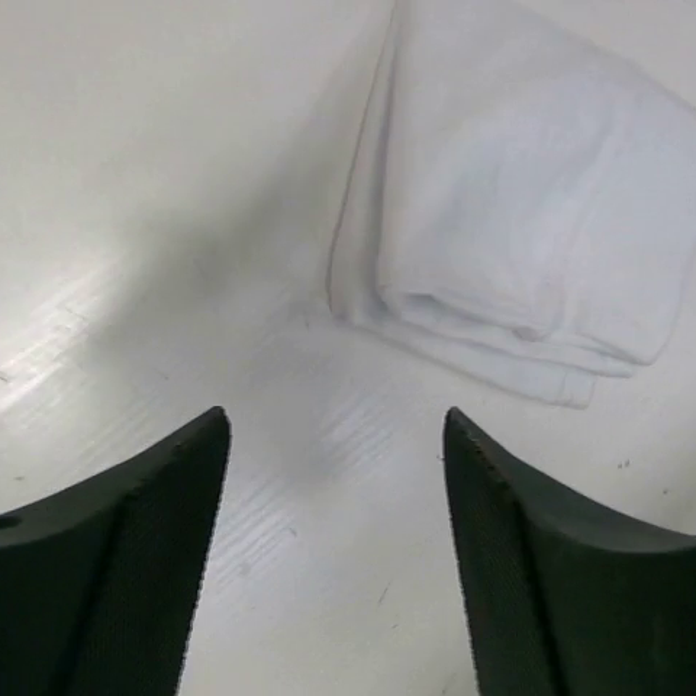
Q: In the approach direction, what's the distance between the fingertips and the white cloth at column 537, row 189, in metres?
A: 0.153 metres.
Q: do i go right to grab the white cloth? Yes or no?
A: Yes.
